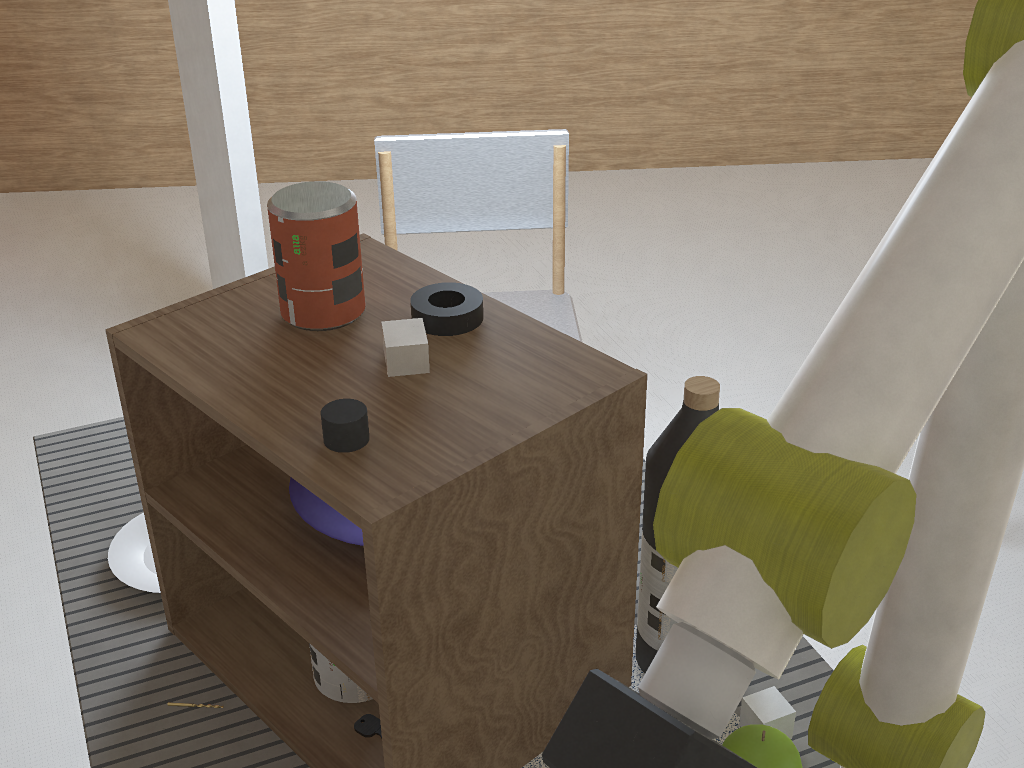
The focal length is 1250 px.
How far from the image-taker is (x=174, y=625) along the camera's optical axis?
1248 millimetres

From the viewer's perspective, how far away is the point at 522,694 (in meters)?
1.058

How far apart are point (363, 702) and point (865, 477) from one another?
684mm

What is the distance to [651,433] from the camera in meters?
3.225

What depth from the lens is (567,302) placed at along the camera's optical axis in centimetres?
286.5

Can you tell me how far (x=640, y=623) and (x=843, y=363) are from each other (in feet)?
1.959

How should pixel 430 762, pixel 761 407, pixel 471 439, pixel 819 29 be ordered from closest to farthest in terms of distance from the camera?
pixel 471 439 → pixel 430 762 → pixel 761 407 → pixel 819 29

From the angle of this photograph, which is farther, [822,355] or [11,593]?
[11,593]

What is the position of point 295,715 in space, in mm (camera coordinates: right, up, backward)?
(-198, -303, -1144)

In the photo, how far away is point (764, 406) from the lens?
10.918 feet

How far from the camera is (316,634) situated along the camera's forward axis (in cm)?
99.4

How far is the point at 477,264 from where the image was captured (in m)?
4.071

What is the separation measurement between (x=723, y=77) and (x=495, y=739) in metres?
3.883

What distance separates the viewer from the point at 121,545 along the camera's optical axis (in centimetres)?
135.7

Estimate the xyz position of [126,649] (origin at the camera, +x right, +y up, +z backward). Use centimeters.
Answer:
(-38.2, -26.3, -123.8)

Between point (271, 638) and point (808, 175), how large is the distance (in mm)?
3837

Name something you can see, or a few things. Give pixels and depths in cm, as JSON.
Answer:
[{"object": "key", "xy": [368, 726], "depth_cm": 112.7}, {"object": "block", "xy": [405, 347], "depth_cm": 99.4}]

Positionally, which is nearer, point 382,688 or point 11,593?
point 382,688
